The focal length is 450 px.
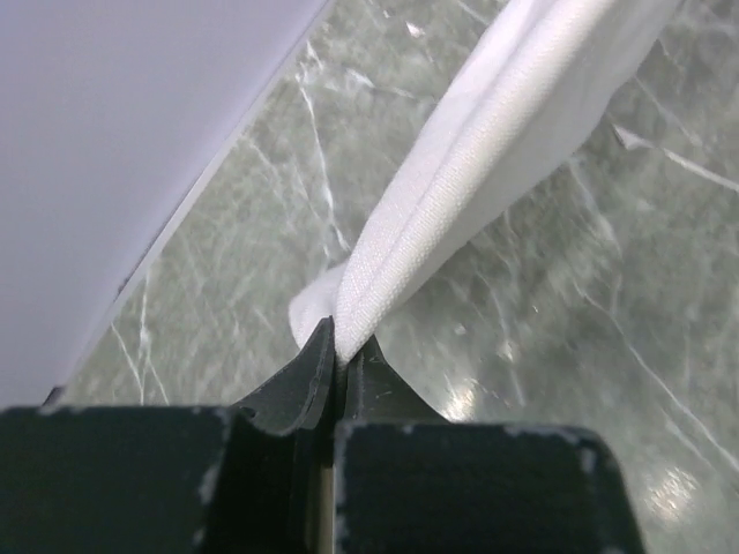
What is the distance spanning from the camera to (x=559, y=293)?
31.0 cm

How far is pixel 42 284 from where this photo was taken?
0.38 meters

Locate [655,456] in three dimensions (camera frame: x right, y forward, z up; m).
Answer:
(0.178, 0.276, -0.109)

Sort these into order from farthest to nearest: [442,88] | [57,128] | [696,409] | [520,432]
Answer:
1. [442,88]
2. [57,128]
3. [696,409]
4. [520,432]

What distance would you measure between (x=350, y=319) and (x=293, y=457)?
0.07m

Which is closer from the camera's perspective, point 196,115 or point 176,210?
point 196,115

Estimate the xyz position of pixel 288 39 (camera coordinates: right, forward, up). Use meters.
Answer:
(-0.074, 0.414, 0.222)

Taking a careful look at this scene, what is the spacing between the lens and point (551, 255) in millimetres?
316

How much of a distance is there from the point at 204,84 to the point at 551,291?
12.80 inches

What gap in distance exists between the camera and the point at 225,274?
40.8cm

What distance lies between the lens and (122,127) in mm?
352

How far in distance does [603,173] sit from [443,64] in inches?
6.09

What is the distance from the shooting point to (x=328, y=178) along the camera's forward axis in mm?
387

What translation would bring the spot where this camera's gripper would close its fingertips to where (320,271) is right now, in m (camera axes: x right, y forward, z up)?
(-0.034, 0.227, 0.024)

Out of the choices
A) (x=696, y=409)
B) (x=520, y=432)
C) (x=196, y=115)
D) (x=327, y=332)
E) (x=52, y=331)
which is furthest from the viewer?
(x=52, y=331)

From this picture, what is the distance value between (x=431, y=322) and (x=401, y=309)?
0.03m

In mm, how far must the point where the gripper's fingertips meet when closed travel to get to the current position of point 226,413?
113

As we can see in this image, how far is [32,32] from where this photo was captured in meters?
0.27

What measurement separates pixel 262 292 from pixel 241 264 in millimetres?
35

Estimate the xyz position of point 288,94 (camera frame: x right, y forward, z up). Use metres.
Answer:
(-0.074, 0.416, 0.172)

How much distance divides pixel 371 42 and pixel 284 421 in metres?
0.40

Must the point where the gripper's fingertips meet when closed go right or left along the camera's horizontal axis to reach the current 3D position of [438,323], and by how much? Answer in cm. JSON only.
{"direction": "right", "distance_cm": 5.8}

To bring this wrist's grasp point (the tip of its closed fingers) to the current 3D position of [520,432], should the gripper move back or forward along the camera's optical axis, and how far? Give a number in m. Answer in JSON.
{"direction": "back", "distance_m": 0.116}

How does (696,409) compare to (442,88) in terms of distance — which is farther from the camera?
(442,88)

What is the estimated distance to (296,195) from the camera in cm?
39.5

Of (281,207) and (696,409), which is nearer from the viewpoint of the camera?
(696,409)

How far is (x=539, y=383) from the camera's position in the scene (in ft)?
1.00
